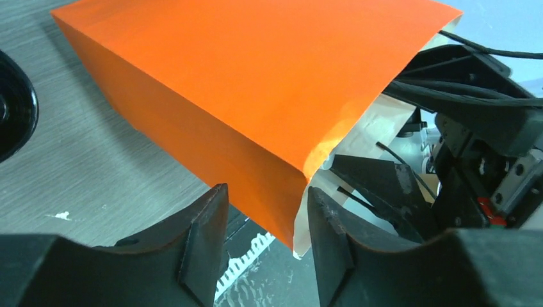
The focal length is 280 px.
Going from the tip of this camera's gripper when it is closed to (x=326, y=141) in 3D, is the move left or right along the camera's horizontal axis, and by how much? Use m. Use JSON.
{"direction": "right", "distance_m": 0.028}

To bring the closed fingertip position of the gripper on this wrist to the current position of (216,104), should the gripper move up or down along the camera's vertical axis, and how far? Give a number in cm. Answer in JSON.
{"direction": "up", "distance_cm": 4.5}

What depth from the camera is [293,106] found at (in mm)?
144

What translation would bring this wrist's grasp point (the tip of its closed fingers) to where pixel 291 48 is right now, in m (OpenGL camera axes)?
(0.014, 0.082, -0.018)

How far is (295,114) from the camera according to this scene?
0.463 ft

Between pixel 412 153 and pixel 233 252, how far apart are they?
586 millimetres

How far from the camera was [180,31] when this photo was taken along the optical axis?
0.608ft

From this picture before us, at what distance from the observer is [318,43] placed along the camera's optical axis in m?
0.169

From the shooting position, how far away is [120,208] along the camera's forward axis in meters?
0.328

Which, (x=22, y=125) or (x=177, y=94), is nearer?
(x=177, y=94)

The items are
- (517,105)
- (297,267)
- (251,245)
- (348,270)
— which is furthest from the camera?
(297,267)

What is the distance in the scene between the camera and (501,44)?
2.031 feet

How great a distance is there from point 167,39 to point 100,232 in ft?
0.819

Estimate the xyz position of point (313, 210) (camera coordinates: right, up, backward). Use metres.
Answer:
(0.020, -0.026, -0.128)

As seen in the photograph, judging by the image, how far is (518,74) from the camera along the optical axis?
2.053ft

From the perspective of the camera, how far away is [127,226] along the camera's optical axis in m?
0.334

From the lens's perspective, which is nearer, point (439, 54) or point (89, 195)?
point (439, 54)

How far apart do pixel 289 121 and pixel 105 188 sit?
0.273m

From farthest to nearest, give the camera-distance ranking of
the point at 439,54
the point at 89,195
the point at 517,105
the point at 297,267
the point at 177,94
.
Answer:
1. the point at 297,267
2. the point at 89,195
3. the point at 439,54
4. the point at 177,94
5. the point at 517,105

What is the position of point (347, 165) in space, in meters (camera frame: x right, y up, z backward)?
(0.066, -0.009, -0.240)

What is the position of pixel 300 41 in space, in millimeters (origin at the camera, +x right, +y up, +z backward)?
(18, 70, -171)

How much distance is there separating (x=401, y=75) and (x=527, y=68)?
66.9 centimetres

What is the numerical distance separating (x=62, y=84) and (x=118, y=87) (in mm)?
103

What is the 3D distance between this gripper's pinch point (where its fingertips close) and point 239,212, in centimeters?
29.8

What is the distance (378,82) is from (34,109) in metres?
0.219

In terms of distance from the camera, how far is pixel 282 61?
16.2 cm

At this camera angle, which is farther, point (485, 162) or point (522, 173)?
point (485, 162)
